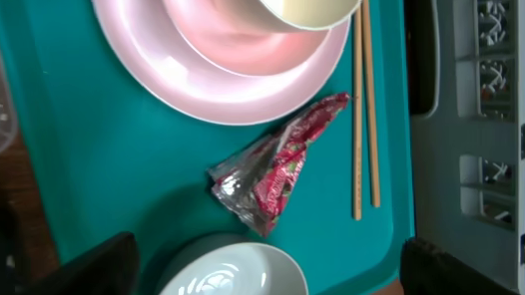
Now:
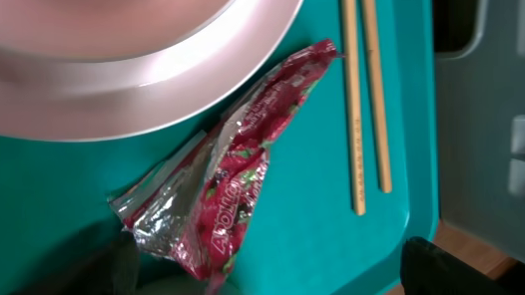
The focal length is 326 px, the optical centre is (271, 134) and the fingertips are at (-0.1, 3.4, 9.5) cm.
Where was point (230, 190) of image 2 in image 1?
[280, 173]
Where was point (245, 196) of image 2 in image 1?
[288, 179]
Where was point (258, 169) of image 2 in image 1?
[298, 164]
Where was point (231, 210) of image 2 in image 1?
[279, 186]
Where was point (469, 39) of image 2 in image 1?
[430, 107]
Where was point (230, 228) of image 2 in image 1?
[277, 197]
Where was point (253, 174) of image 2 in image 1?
[295, 167]
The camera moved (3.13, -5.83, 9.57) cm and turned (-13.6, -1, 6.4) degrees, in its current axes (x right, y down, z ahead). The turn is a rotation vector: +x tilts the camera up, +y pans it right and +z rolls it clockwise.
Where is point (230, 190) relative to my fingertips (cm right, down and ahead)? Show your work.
Match in image 1: (280, 173)
Lens distortion: small
With the camera's turn undone = (280, 173) rotated by (13.6, 1, -6.4) degrees = (286, 94)
Disparity in y = 94 - 190 = -96 px
Pixels from centre = 94 - 134 = -40 px
Depth = (focal length · move down - pixels from centre · move ahead) / disparity = (326 · (-5.83) - (-40) · 9.57) / (-96) = (-1900.58 - (-382.8)) / (-96) = -1517.78 / (-96) = 15.8 cm
Right of the camera = (x - centre x) · depth / focal length = (230 - 271) · 15.8 / 326 = -2.0 cm
Down from the camera = (y - centre y) · depth / focal length = (190 - 134) · 15.8 / 326 = 2.7 cm
Offset = (right, down, depth) - fingertips = (-2.0, 2.7, 15.8) - (-0.1, 3.4, 9.5) = (-1.9, -0.7, 6.3) cm
Between the fingers? no
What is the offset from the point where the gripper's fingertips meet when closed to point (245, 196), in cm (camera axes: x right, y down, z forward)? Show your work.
Match in image 1: (288, 179)
Lens distortion: small
With the camera's turn undone = (288, 179) rotated by (13.6, 1, -6.4) degrees = (294, 99)
Disparity in y = 99 - 196 = -97 px
Pixels from centre = 99 - 134 = -35 px
Depth = (focal length · move down - pixels from centre · move ahead) / disparity = (326 · (-5.83) - (-35) · 9.57) / (-97) = (-1900.58 - (-334.95)) / (-97) = -1565.63 / (-97) = 16.1 cm
Right of the camera = (x - centre x) · depth / focal length = (245 - 271) · 16.1 / 326 = -1.3 cm
Down from the camera = (y - centre y) · depth / focal length = (196 - 134) · 16.1 / 326 = 3.1 cm
Offset = (right, down, depth) - fingertips = (-1.3, 3.1, 16.1) - (-0.1, 3.4, 9.5) = (-1.2, -0.3, 6.6) cm
Between the fingers? no
